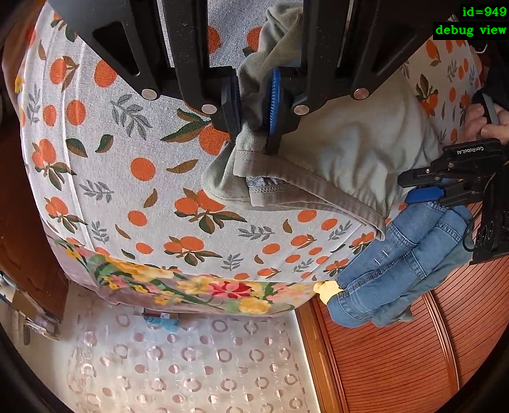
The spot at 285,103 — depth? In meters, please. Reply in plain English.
The spot at 285,103 lies at roughly 0.073 m from the camera.

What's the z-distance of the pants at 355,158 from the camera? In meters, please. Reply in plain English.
The camera is separated from the pants at 355,158 by 0.151 m.

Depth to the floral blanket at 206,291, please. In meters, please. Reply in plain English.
The distance between the lens and the floral blanket at 206,291 is 0.836 m.

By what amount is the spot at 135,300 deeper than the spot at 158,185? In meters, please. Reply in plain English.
Behind the spot at 158,185, at a greater camera distance, sits the spot at 135,300, by 0.681 m.

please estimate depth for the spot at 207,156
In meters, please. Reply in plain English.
The distance between the camera and the spot at 207,156 comes out to 0.138 m.

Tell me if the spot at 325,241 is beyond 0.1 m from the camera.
Yes

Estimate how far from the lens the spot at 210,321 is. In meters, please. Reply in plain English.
From the lens, the spot at 210,321 is about 1.562 m away.

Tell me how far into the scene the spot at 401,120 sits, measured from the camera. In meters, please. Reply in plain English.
The camera sees the spot at 401,120 at a depth of 0.132 m.

